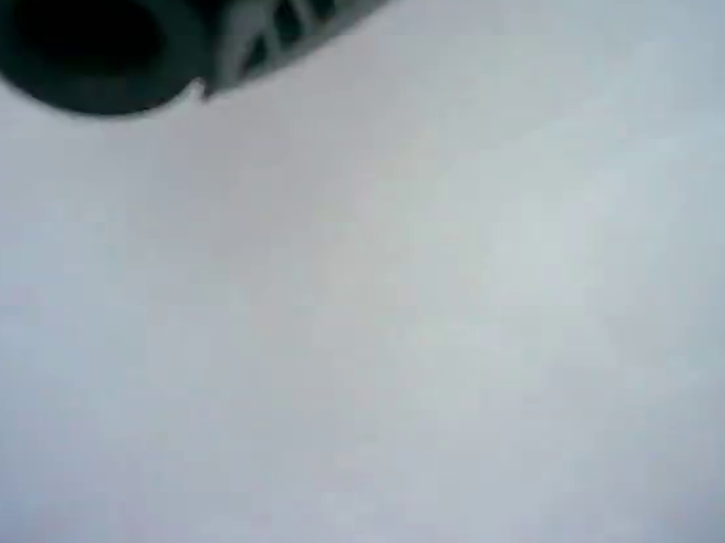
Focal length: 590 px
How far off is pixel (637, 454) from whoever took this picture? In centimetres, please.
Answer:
The camera is 25.3cm from pixel (637, 454).
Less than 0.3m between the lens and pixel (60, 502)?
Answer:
yep
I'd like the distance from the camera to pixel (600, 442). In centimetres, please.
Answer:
25.3cm.
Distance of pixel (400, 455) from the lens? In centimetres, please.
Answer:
Roughly 24.5cm from the viewpoint.
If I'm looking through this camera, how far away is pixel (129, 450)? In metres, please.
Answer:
Estimated at 0.239m.
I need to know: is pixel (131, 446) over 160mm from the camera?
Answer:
yep
